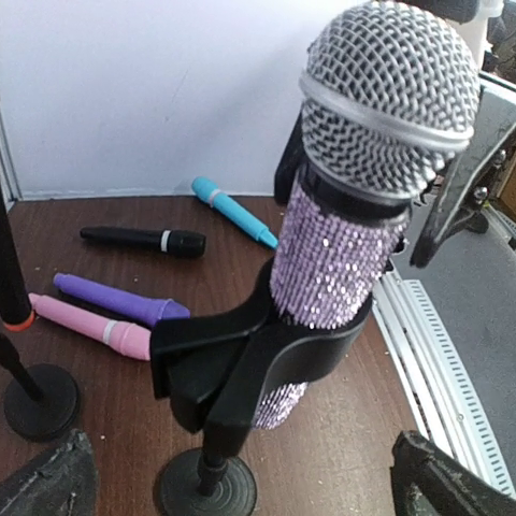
Input: Sideways direction to move the gripper away from the clip stand near (43, 395)?
Output: Right
Input: Left or right: which lateral move takes the gripper away from the pink microphone near (129, 339)?
Output: Right
Input: Does the purple microphone near (389, 80) need moving right or left to be centred horizontally in the frame?
Output: Left
Input: To reach the purple microphone near (389, 80), which is stationary, would the clip stand near (43, 395) move closer to the camera or farther from the camera?
Output: Closer
